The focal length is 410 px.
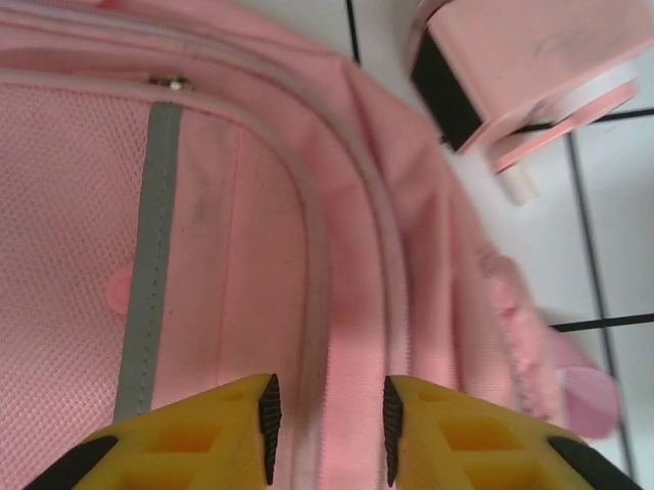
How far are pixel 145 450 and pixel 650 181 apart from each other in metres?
0.241

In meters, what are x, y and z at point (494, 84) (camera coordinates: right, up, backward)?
(0.064, 0.061, -0.151)

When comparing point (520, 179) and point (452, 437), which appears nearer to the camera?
point (452, 437)

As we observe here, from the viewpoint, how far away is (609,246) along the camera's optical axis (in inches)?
7.72

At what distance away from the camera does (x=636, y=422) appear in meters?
0.189

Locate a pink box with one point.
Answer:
[521,71]

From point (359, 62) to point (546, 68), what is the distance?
0.308 feet

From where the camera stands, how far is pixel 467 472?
0.056 meters

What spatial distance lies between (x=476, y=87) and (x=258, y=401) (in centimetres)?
13.8

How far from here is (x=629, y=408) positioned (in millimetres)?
190

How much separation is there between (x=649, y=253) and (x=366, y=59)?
0.171 metres

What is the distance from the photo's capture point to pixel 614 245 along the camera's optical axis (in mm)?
196

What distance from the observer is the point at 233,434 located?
0.065 m

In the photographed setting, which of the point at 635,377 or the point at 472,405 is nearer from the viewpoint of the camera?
the point at 472,405

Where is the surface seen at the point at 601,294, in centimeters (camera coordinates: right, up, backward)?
(13.4, -2.3, -19.4)

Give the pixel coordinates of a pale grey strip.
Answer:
(154, 256)

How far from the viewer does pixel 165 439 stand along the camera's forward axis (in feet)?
0.225

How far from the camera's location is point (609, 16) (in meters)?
0.150

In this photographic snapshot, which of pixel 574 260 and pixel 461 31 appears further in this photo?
pixel 574 260
